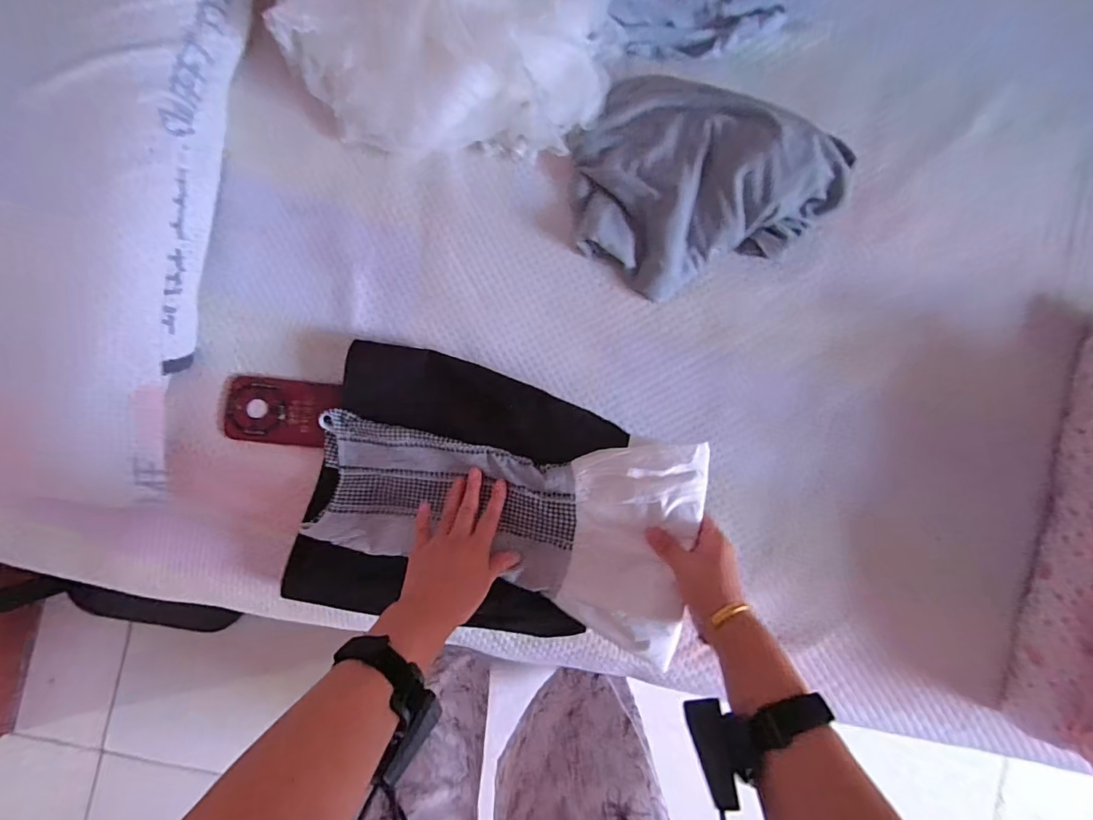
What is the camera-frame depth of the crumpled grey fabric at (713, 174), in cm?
57.0
